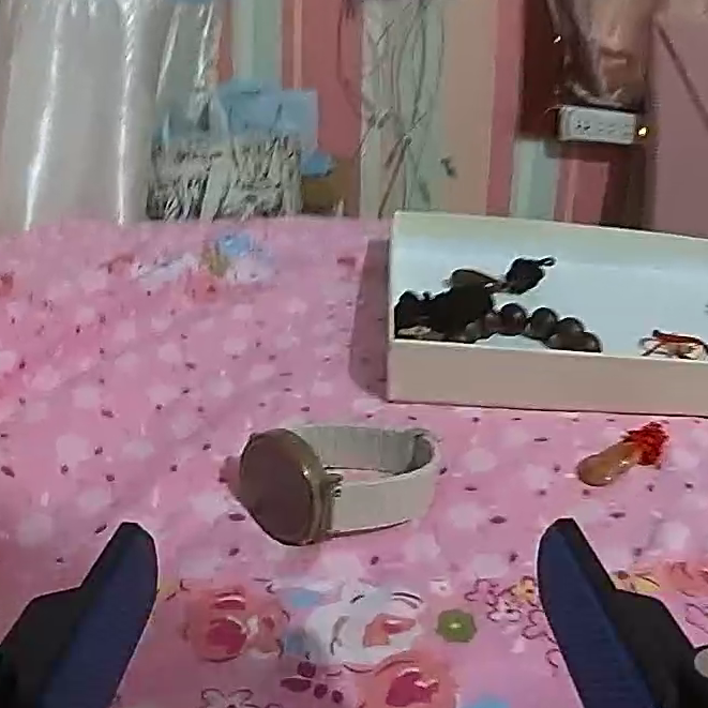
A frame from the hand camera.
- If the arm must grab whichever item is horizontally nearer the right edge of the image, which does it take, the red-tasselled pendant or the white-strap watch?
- the red-tasselled pendant
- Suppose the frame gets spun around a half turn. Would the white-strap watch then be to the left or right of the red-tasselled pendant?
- right
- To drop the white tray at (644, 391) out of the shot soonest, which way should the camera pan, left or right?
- left
